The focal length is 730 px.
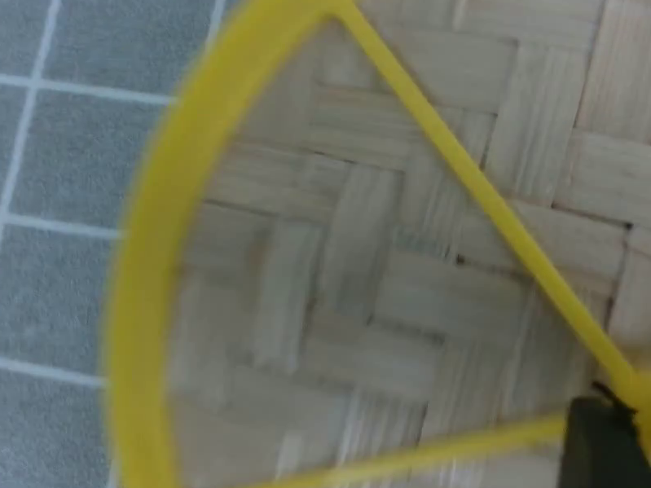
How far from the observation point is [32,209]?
211 mm

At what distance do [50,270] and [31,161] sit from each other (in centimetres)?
3.2

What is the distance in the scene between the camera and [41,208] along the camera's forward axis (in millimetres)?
210

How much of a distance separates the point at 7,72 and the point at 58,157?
1.20 inches

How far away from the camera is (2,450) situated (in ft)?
0.65

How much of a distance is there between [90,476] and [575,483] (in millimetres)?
135

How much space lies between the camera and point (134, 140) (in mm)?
208

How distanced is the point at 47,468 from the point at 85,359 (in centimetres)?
3.0

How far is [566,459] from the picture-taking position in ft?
0.36

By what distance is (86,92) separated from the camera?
0.21m

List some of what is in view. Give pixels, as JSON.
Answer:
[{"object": "lid", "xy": [428, 209]}]

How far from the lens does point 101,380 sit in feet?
0.64

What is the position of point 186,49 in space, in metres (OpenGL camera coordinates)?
(-0.038, 0.054, -0.210)

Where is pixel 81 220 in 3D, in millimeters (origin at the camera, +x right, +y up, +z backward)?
(-66, 6, -207)

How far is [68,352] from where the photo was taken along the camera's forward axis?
0.660ft
